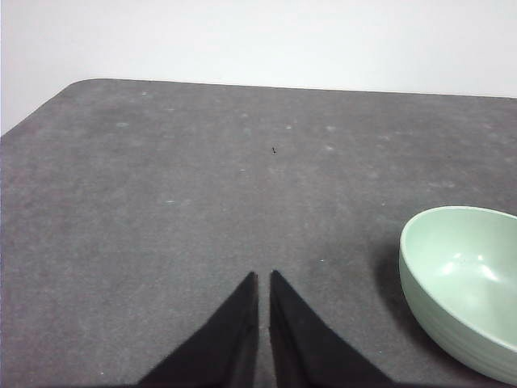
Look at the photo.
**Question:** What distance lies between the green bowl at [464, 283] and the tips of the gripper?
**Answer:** approximately 22.7 centimetres

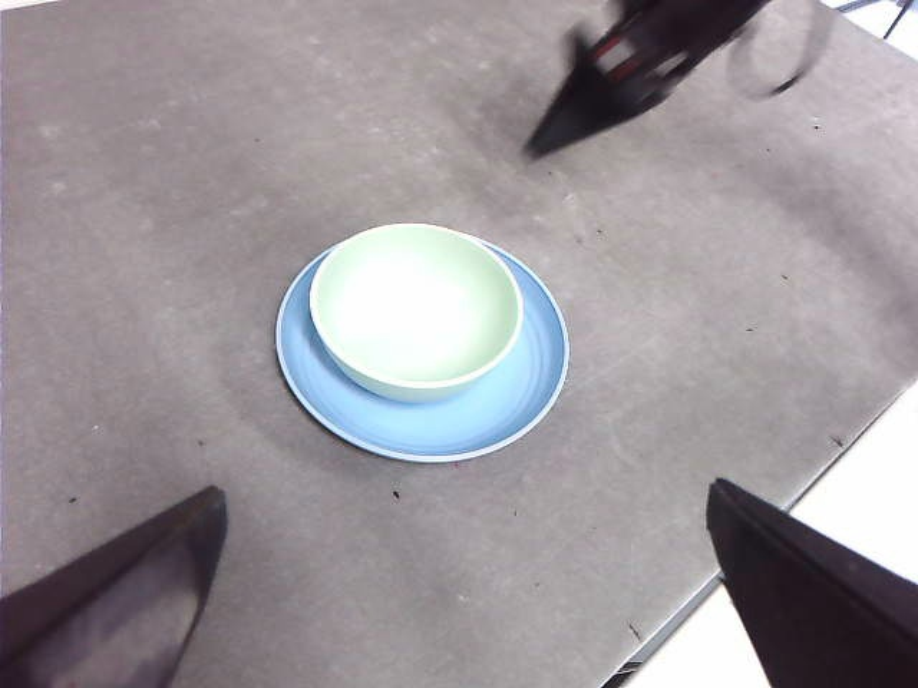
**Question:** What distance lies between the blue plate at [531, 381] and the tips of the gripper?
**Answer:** approximately 33.2 centimetres

